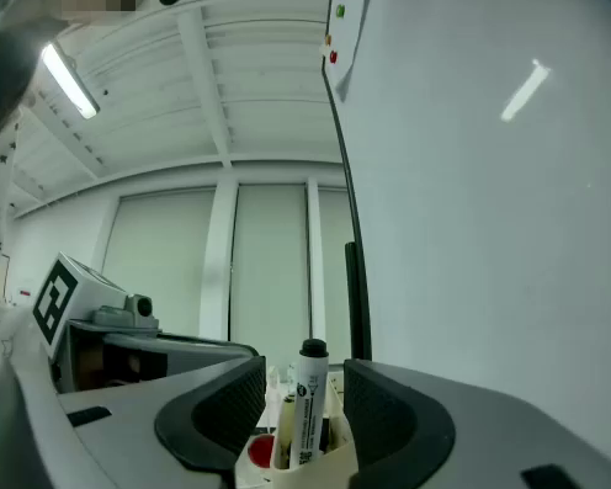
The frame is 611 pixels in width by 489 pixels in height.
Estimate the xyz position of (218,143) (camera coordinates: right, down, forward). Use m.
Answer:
(-0.849, -1.021, 1.657)

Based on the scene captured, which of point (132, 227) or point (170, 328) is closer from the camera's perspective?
point (170, 328)

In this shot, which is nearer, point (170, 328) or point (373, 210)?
point (373, 210)

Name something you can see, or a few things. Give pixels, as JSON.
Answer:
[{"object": "black cap", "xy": [313, 349]}]

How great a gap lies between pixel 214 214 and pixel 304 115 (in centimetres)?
131.0

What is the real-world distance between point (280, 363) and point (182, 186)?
221.0 centimetres

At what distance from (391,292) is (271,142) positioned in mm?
2130

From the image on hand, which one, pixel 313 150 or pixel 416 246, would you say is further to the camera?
pixel 313 150

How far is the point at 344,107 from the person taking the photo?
0.927 feet

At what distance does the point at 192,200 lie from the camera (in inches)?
76.14

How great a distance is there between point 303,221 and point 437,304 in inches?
74.43

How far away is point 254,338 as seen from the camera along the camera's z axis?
5.210ft

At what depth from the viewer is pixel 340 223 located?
2.01 meters

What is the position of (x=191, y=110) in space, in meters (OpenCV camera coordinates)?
(-1.074, -1.322, 1.439)

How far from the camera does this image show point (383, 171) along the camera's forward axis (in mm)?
171

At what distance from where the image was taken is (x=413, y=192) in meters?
0.13

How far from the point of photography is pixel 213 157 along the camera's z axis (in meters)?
1.78

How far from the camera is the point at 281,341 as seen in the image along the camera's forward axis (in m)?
1.60
